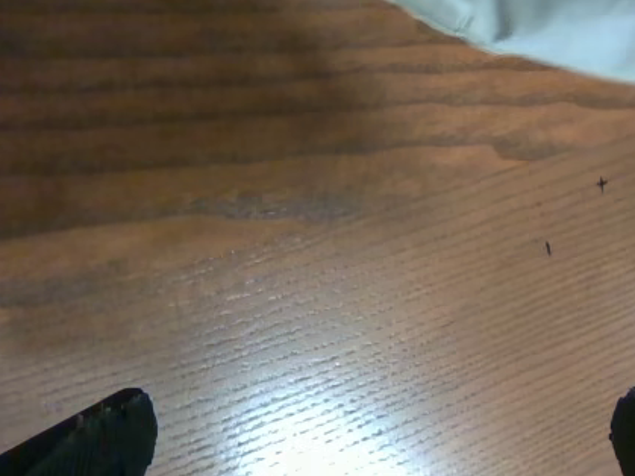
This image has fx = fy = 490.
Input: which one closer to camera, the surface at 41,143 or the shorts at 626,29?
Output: That would be the surface at 41,143.
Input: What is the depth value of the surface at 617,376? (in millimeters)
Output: It's 202 millimeters away.
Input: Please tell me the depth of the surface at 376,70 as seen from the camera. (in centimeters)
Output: Close to 17.0 centimeters.
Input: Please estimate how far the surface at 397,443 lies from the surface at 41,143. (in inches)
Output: Best guess: 5.9 inches.
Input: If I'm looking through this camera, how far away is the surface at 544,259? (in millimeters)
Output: The surface at 544,259 sits about 190 millimeters away.
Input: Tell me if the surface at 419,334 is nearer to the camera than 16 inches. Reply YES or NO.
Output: YES
